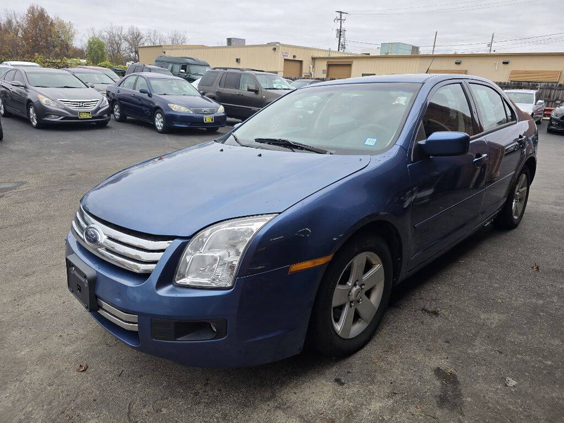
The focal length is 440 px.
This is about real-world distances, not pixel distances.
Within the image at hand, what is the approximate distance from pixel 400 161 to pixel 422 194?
0.96 feet

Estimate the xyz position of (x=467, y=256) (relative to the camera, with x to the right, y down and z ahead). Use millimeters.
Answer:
(1718, 421, 4078)

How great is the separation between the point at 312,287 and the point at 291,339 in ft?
0.92

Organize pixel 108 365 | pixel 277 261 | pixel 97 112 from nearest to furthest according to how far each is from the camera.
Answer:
pixel 277 261 → pixel 108 365 → pixel 97 112

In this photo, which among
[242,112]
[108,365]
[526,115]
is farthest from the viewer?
[242,112]

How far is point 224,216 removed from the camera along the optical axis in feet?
6.71

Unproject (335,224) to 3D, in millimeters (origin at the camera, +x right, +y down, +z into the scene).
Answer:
(264, 64, 2166)

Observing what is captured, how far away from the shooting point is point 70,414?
2098 millimetres

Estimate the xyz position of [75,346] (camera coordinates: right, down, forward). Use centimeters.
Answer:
(-123, 81, 263)

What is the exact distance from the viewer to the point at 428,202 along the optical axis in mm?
2881

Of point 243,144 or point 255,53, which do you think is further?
point 255,53

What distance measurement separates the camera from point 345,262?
7.49ft

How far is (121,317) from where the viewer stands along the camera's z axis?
6.87ft

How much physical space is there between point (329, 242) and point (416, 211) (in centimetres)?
90

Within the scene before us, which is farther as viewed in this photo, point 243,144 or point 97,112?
point 97,112

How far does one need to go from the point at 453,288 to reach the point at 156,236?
2420mm

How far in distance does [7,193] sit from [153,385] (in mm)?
4711

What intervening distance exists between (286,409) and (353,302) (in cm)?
67

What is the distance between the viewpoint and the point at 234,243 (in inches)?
77.9

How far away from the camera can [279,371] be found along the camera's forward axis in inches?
95.3

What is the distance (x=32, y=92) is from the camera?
1089 cm

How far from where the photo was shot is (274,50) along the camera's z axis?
38.8 m

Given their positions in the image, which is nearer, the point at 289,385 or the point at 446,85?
the point at 289,385
